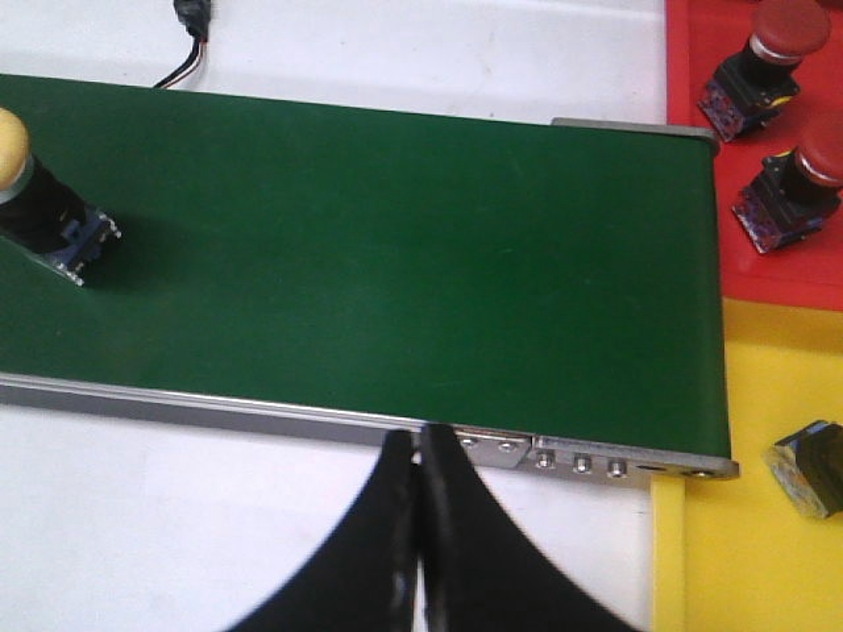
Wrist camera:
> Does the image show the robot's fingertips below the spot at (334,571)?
No.
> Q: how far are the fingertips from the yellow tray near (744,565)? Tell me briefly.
It's 24.6 cm.
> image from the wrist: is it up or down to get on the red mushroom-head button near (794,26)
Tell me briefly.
Up in the wrist-cam view.
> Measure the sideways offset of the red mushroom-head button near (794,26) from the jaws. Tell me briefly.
I'd say 17.9 cm right.
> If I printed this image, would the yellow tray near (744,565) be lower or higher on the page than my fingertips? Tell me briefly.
The yellow tray near (744,565) is lower in the image.
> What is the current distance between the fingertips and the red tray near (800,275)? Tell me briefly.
30.9 cm away.
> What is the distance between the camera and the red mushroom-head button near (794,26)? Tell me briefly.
31.9 cm from the camera.
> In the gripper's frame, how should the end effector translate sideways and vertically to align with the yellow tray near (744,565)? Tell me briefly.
Shift 14.4 cm right and 14.5 cm down.
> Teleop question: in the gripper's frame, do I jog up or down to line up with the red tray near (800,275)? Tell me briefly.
It's down in the gripper's frame.
